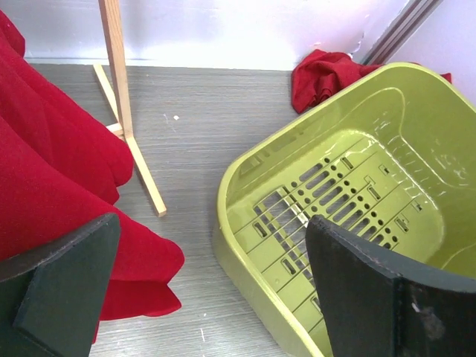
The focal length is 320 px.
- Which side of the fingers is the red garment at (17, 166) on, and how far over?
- left: 0.062 meters
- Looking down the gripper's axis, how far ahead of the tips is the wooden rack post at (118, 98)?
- 0.243 meters
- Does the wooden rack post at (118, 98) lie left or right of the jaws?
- left
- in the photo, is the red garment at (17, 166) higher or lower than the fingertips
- higher
